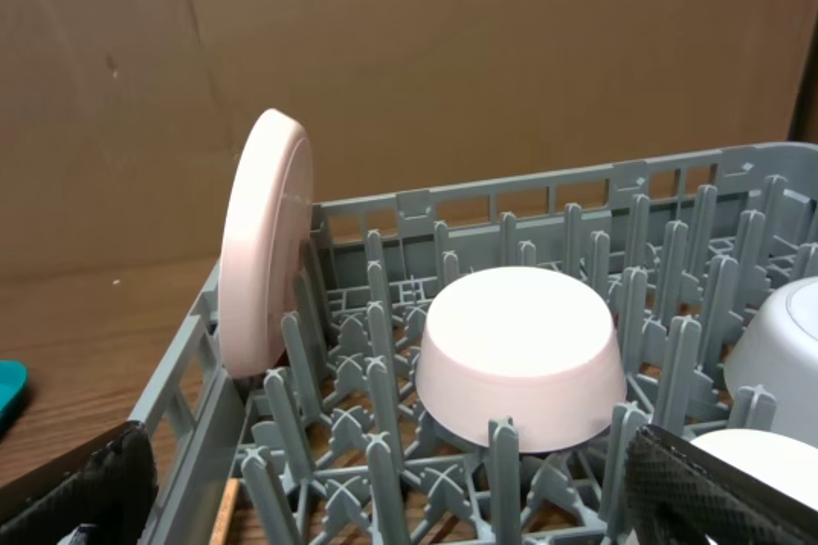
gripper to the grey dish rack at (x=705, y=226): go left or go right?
right
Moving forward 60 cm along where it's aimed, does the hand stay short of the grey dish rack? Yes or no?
No.
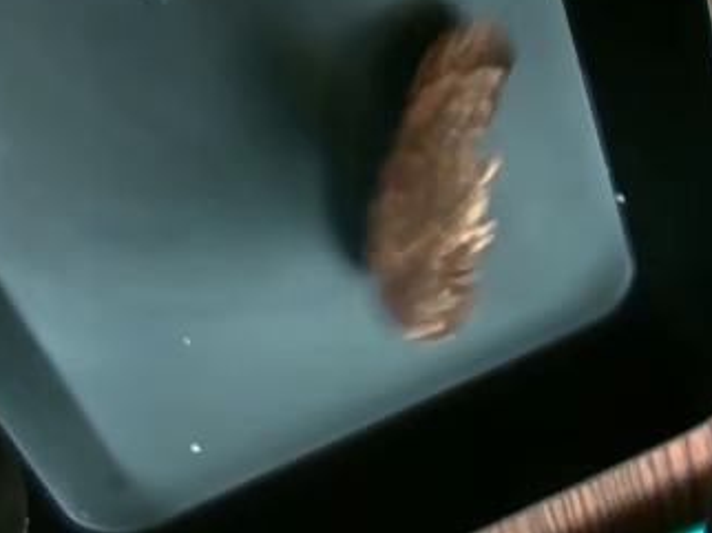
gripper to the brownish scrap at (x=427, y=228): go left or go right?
right
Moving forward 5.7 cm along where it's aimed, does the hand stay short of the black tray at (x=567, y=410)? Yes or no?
Yes.
